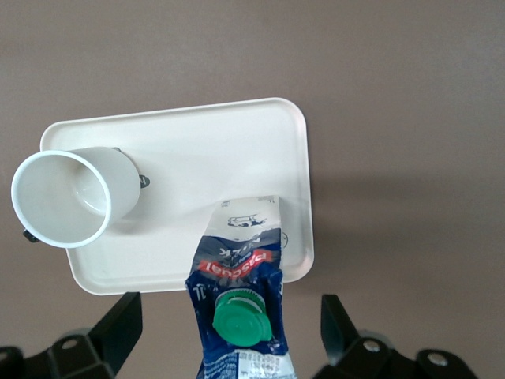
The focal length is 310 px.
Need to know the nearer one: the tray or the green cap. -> green cap
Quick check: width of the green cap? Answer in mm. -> 32
